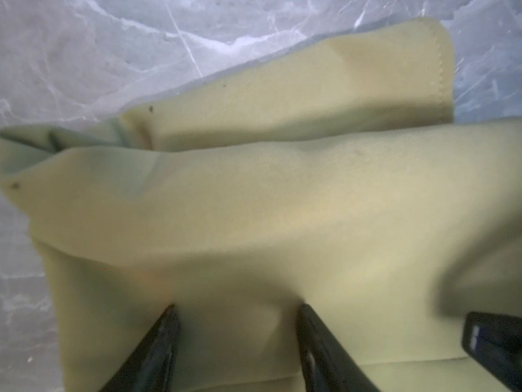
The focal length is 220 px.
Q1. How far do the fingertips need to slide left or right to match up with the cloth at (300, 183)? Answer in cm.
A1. right: 2.3 cm

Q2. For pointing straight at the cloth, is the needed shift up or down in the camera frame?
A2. up

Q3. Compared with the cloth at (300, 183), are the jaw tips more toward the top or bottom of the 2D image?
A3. bottom

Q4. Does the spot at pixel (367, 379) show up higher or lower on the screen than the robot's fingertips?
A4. lower

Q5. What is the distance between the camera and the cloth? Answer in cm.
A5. ~8.1 cm

